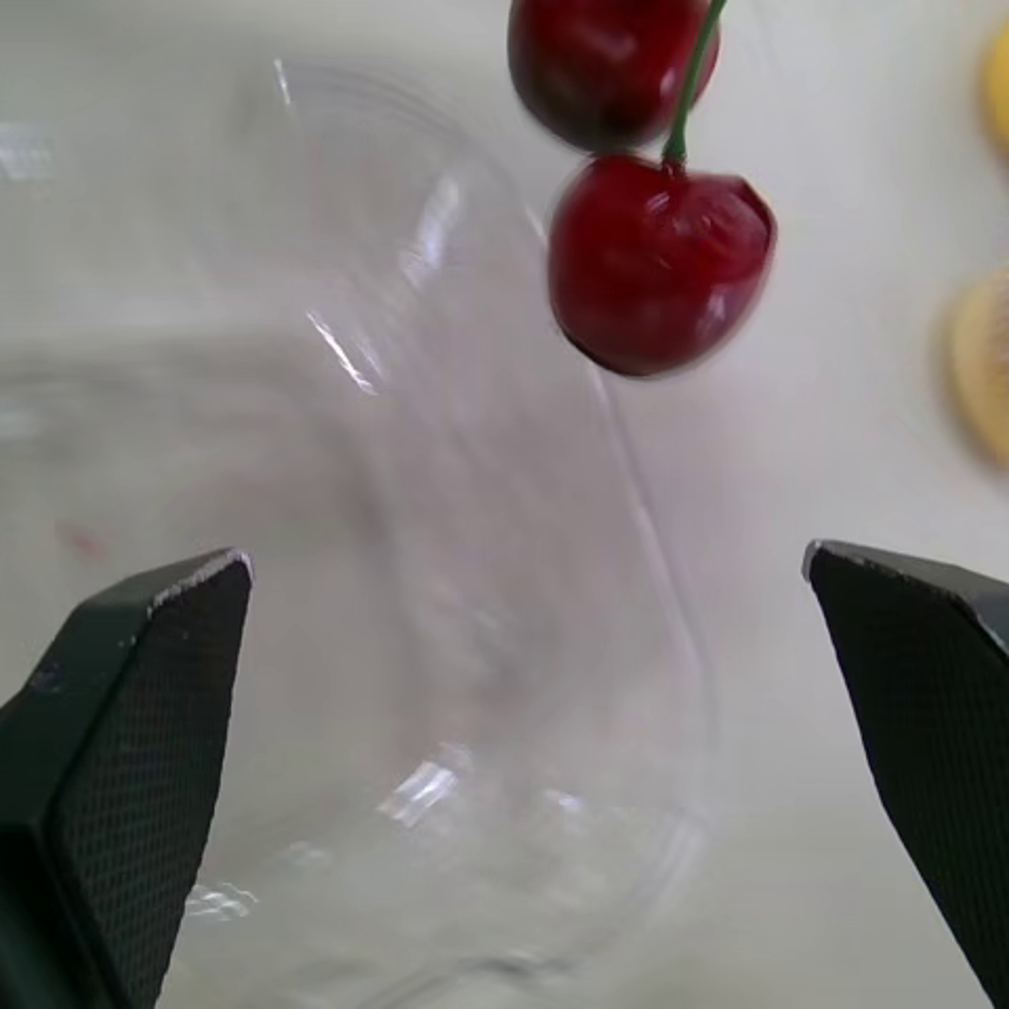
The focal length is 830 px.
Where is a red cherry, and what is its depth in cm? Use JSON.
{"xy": [661, 246], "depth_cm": 9.8}
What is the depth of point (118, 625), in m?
0.071
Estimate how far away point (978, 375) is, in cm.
30.1
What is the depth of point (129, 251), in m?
0.186
